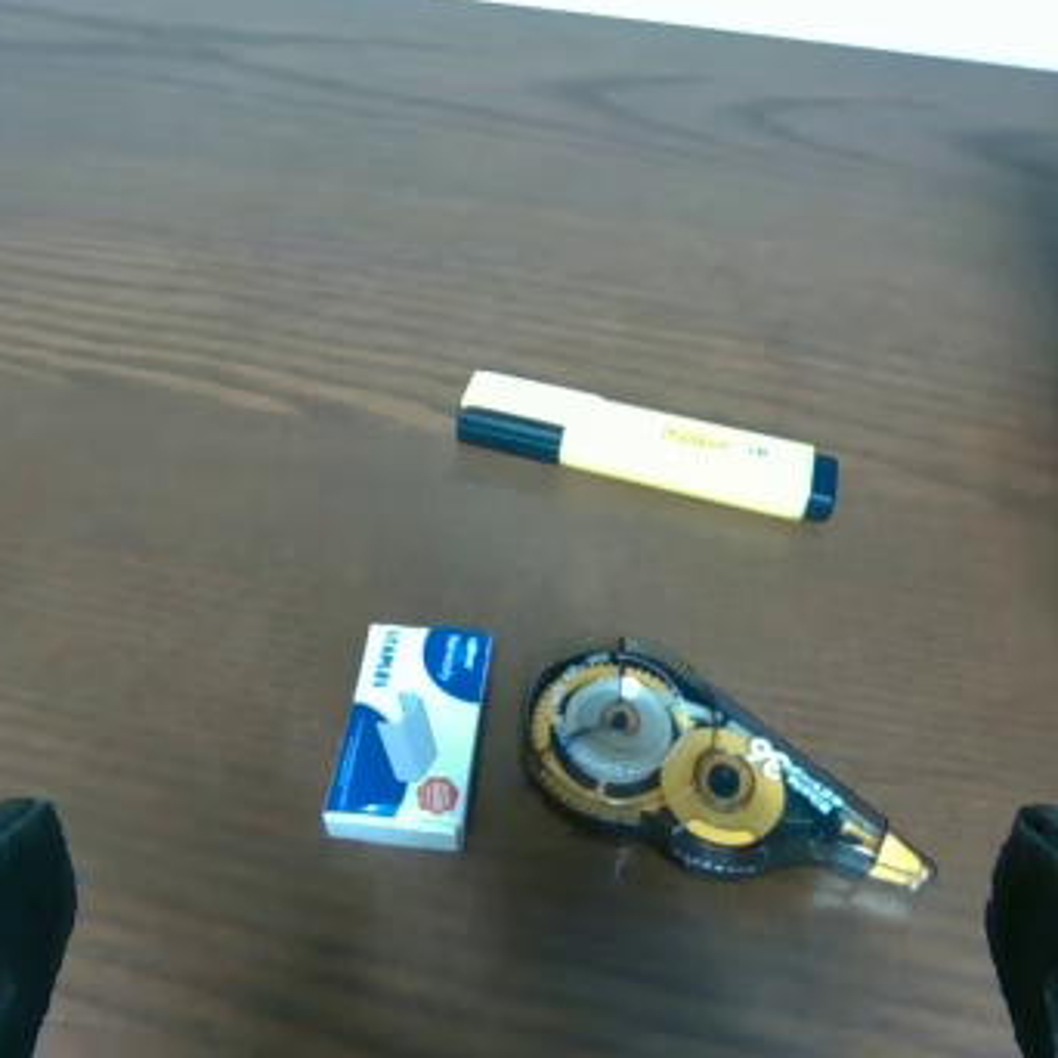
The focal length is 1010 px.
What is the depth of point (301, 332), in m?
0.350
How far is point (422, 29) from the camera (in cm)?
52.7
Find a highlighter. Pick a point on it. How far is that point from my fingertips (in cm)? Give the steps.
Where the fingertips would meet: pixel (512, 859), depth ≈ 9.5 cm
Highlighter: pixel (539, 422), depth ≈ 30.8 cm
Forward = object depth - fingertip depth = 30.8 - 9.5 = 21.3 cm
Right of the fingertips ≈ 0.6 cm
Down from the fingertips ≈ -5.9 cm
Total distance = √(forward² + right² + down²) = √(21.3² + 0.6² + (-5.9)²) = 22.1 cm
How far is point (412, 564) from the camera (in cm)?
28.4
